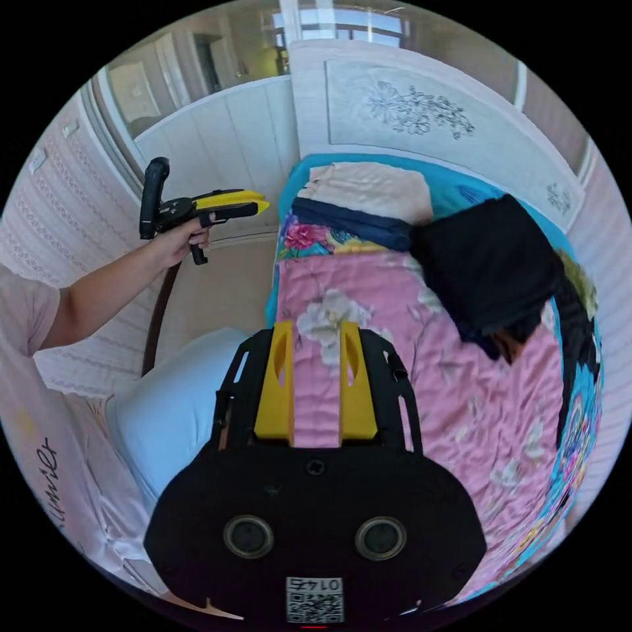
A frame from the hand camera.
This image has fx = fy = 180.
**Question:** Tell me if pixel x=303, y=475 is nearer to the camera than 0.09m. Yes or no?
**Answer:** yes

